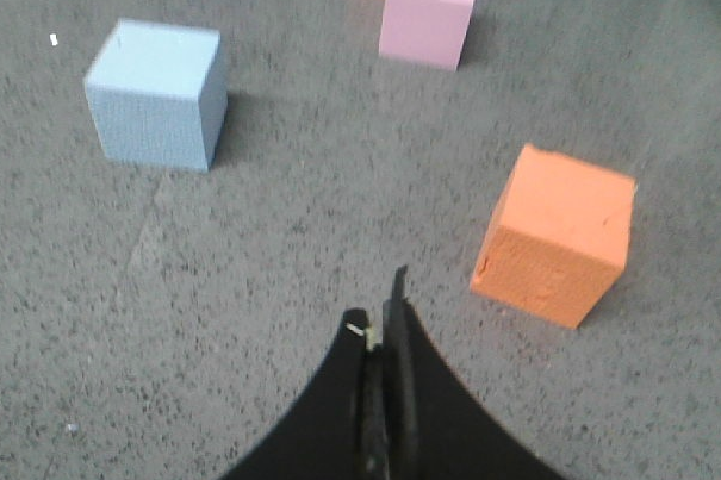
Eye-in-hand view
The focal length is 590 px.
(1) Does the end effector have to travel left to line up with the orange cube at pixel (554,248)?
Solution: nope
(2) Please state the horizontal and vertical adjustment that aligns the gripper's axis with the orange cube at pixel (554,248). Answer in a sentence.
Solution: The gripper should go 0.082 m right and 0.049 m down.
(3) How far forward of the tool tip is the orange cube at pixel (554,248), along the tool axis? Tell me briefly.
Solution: Looks like 0.149 m.
